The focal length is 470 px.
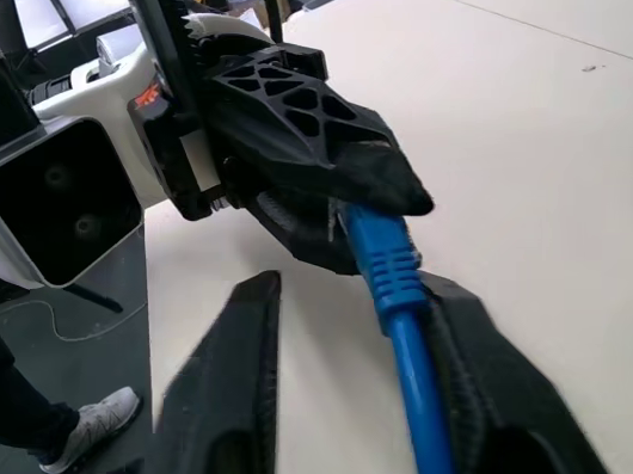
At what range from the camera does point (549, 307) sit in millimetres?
221

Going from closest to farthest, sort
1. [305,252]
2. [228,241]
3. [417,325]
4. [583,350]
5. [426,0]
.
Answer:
[417,325] < [305,252] < [583,350] < [228,241] < [426,0]

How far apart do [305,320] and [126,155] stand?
5.48 inches

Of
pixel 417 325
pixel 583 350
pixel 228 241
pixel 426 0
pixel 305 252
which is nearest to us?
pixel 417 325

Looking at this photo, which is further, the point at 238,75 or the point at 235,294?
the point at 238,75

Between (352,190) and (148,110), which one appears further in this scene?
(148,110)

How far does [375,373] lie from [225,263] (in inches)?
5.10

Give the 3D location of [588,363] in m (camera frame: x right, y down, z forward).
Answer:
(0.112, 0.052, 0.199)

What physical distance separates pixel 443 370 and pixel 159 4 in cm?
11.5

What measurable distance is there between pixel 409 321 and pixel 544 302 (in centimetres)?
16.7

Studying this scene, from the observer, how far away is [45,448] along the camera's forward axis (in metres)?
0.98

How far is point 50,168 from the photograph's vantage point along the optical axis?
0.13m

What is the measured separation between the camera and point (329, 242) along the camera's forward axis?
0.12 meters

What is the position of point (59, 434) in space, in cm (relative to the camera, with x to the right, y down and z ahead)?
(-56.4, 43.3, 99.7)

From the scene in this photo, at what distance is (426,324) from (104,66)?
0.434 ft

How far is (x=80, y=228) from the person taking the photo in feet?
0.45

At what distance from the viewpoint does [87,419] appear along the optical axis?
1065 millimetres

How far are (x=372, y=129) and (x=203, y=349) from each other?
0.06 meters

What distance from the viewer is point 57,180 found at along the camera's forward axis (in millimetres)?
130

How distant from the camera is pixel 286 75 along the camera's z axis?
0.13 metres

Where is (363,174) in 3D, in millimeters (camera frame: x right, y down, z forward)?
(9, -12, 94)

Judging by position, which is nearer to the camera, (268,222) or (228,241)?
(268,222)

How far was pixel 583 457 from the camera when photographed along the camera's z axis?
2.22 inches
